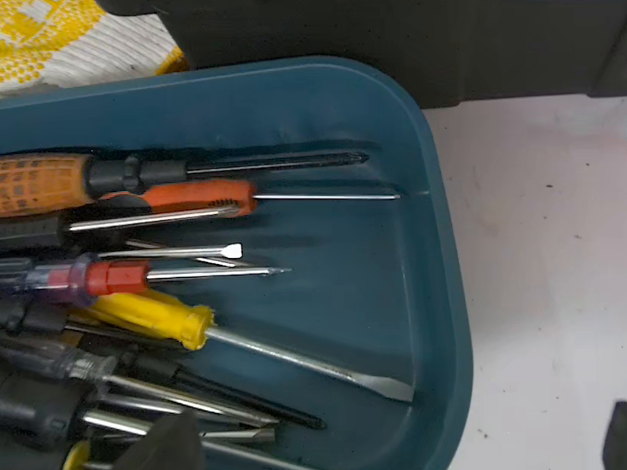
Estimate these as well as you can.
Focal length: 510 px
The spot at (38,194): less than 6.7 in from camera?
No.
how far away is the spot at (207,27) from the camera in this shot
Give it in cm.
21 cm.
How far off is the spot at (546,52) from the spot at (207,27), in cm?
15 cm.
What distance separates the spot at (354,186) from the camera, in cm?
26 cm.
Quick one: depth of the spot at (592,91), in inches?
10 in.
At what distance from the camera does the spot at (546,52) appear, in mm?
215 mm.
